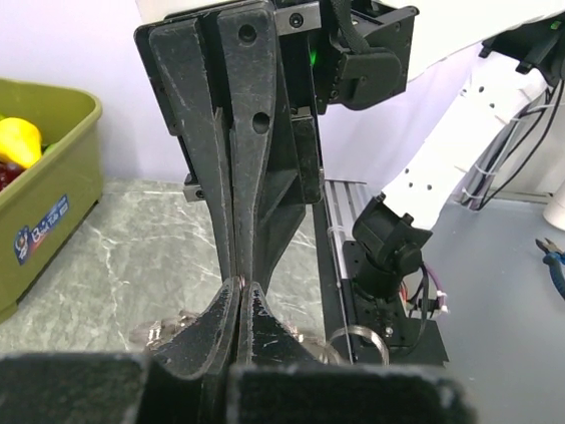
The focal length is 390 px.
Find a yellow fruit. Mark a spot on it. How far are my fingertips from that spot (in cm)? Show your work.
Where the fingertips would meet: at (244, 289), depth ≈ 14.9 cm
Yellow fruit: at (13, 140), depth ≈ 57.7 cm
Ahead = object depth - fingertip depth = 57.7 - 14.9 = 42.8 cm
Right of the fingertips ≈ -36.1 cm
Down from the fingertips ≈ -17.0 cm
Distance = sqrt(ahead^2 + right^2 + down^2) = sqrt(42.8^2 + (-36.1)^2 + (-17.0)^2) = 58.5 cm
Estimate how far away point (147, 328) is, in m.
0.498
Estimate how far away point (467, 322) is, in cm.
55.2
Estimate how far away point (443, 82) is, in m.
0.668
